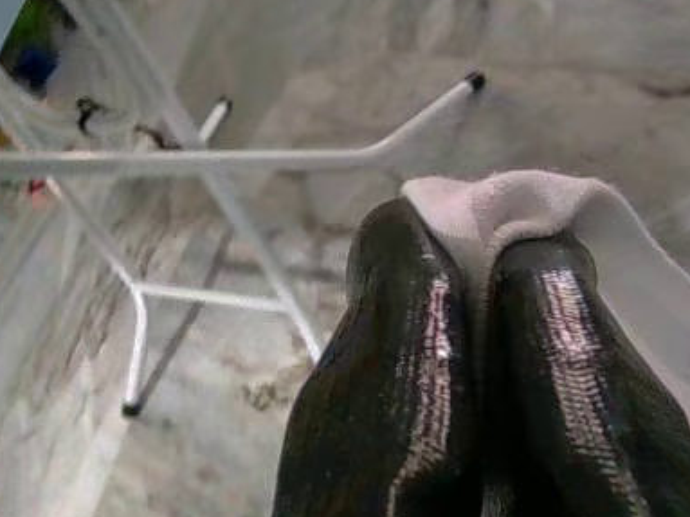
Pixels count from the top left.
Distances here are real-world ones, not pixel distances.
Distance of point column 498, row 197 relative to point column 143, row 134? 86.9 centimeters
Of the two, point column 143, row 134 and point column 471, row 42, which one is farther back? Point column 471, row 42
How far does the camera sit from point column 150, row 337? 127.3 centimeters
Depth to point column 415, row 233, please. 8.2 centimeters
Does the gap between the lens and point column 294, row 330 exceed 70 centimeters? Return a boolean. True
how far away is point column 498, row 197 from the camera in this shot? 8.8 centimeters
